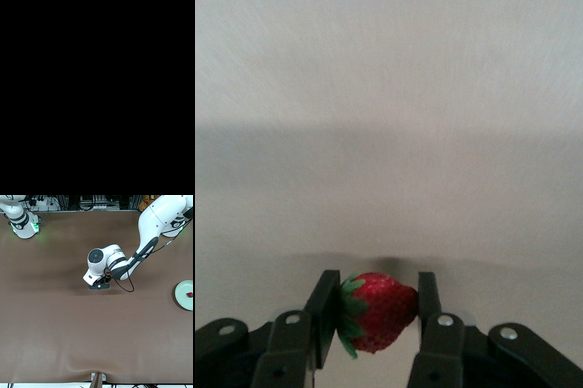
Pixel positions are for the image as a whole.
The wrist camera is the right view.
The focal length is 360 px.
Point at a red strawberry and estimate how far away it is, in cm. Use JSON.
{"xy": [379, 312], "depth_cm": 13.4}
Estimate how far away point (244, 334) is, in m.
0.109
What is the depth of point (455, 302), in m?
0.176
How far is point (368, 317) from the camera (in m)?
0.133
